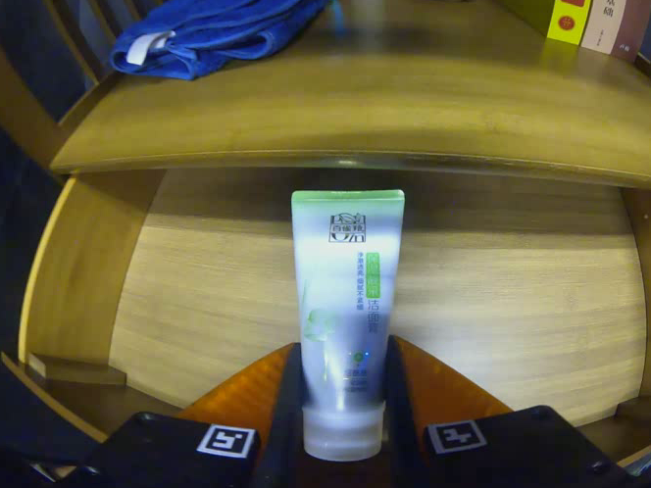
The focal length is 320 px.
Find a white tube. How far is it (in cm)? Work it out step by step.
Pixel: (346, 221)
Opposite edges: (300, 325), (388, 325)
Size in the image = 388 - 300 = 88 px
True size ≈ 3.3 cm
Distance = focal length × true size / size in the image = 320 × 3.3 / 88 = 12.0 cm
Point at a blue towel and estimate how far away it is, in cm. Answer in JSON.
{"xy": [237, 16], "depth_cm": 17.6}
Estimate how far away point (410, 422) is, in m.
0.071
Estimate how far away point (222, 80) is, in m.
0.203
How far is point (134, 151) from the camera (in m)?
0.175
